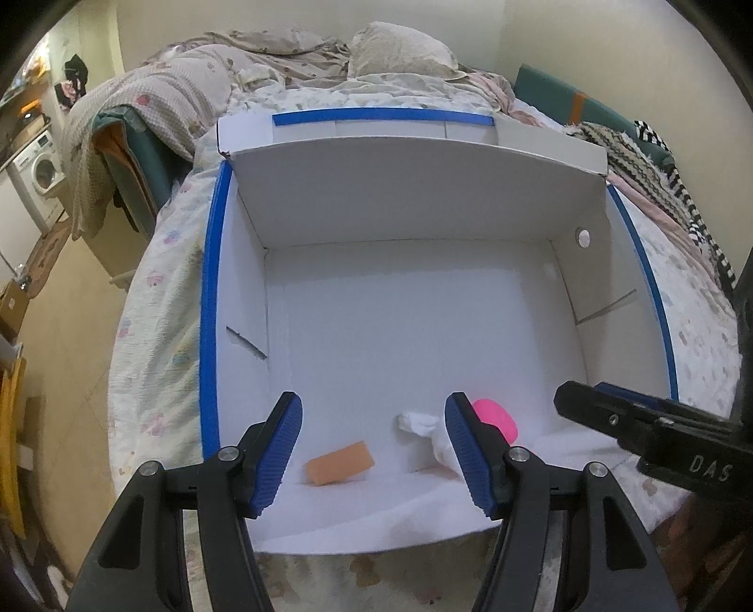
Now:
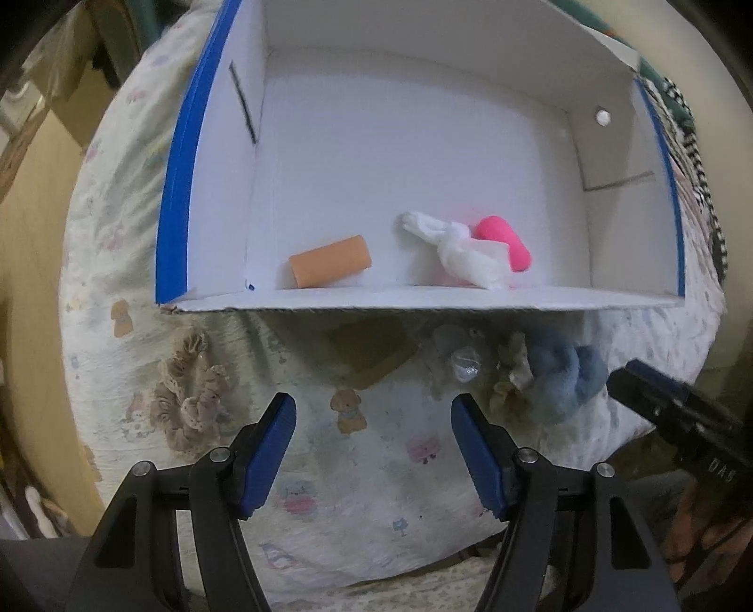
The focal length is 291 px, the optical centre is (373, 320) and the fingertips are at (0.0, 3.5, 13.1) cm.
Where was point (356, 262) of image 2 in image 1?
[361, 464]
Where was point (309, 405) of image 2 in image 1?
[331, 572]
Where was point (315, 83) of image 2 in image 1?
[309, 286]
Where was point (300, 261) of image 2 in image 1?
[316, 465]
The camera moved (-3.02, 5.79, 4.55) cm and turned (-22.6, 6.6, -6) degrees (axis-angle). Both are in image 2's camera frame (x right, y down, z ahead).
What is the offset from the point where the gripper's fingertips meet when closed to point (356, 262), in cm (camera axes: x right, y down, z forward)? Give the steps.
Match in image 1: (361, 464)
Lens distortion: too large to triangulate
Depth: about 18.0 cm
Right of the camera = (x - centre x) * depth / focal length = (356 - 373) * 18.0 / 291 = -1.1 cm
Down from the camera = (y - centre y) * depth / focal length = (262 - 320) * 18.0 / 291 = -3.6 cm
From the fingertips = (right, down, depth) - fingertips = (-1.1, -3.6, 18.0) - (0.0, 3.5, 13.1) = (-1.1, -7.1, 4.9) cm
Between the fingers? no
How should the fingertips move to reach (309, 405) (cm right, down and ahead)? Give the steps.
Match in image 1: (331, 572)
Lens distortion: too large to triangulate
Depth: about 16.9 cm
Right of the camera: about -3.9 cm
Down from the camera: about 5.2 cm
From the fingertips = (right, down, depth) - fingertips = (-3.9, 5.2, 16.9) - (0.0, 3.5, 13.1) = (-3.9, 1.7, 3.8) cm
Between the fingers? no
